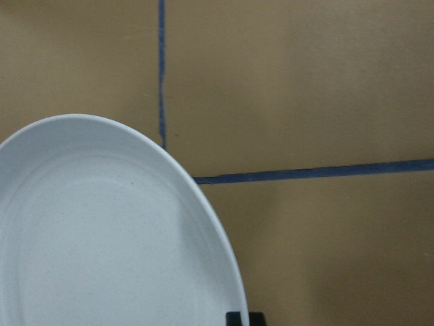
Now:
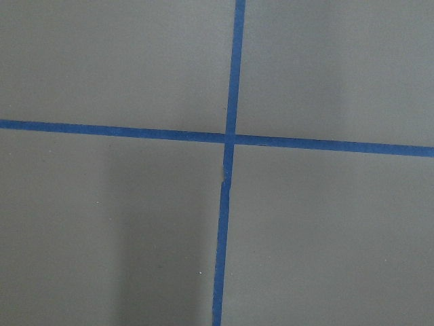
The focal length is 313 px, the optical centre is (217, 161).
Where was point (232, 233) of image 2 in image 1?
out of view
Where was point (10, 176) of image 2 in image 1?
[309, 229]
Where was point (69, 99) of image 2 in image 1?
[365, 136]
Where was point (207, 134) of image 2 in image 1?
out of view
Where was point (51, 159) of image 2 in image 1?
[356, 206]
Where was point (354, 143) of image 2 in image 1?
out of view
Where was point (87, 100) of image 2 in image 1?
[389, 134]
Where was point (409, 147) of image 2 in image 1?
out of view
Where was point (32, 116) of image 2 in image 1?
[323, 162]
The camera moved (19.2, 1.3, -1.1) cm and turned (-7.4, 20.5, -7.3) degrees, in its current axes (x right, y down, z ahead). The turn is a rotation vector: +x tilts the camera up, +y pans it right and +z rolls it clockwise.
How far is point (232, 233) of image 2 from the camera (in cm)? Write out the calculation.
Same point in image 1: out of view, so can't triangulate
Estimated depth ≈ 32.5 cm
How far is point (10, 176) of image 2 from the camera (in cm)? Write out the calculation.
Same point in image 1: (309, 229)
Lens distortion: small
With the camera's turn undone = (309, 229) rotated by (7.4, -20.5, 7.3) degrees = (188, 189)
Disparity in x = 188 - 10 = 178 px
Pixels from centre = 188 - 217 = -29 px
Depth = (focal length × move right - pixels from centre × move ahead) / disparity = (313 × 19.2 - (-29) × (-1.1)) / 178 = (6009.6 - 31.9) / 178 = 5977.7 / 178 = 33.6 cm
